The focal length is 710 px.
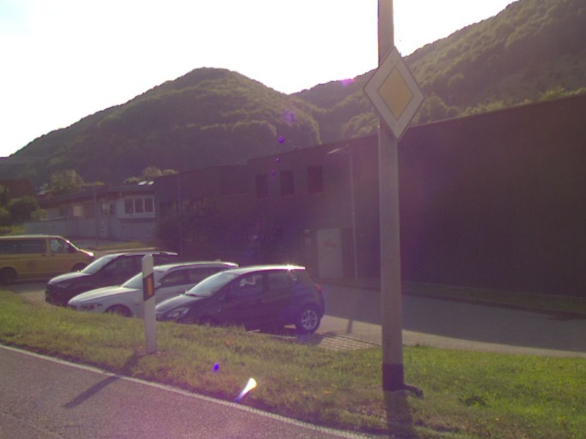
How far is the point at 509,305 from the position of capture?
63.0ft

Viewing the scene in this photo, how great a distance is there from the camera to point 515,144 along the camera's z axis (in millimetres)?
22441

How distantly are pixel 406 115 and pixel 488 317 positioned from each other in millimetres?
12792

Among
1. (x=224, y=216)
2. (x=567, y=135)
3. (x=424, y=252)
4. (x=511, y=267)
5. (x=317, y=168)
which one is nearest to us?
(x=567, y=135)

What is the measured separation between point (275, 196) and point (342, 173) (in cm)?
590

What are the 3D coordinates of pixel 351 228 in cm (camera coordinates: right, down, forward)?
(244, 36, 3016)

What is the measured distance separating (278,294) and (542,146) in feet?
34.9

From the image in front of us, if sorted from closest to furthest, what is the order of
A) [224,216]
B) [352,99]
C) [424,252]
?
[352,99] < [424,252] < [224,216]

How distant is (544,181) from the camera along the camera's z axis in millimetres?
21558

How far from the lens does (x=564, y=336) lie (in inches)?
571

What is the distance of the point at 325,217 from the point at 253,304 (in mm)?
17046

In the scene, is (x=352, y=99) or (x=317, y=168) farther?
(x=317, y=168)

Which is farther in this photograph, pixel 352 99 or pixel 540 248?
pixel 540 248

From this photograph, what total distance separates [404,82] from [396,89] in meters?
0.10

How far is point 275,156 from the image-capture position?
3503 cm

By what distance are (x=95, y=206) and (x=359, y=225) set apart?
47949 millimetres

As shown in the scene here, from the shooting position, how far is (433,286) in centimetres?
2605

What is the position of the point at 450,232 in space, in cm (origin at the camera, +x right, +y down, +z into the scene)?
(547, 42, 2509)

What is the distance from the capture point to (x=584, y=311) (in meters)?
17.6

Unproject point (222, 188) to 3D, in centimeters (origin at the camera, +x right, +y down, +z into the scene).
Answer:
(-410, -174, 4083)

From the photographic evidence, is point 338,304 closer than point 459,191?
Yes

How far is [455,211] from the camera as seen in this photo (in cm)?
2472

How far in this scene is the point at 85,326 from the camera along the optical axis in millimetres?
12731
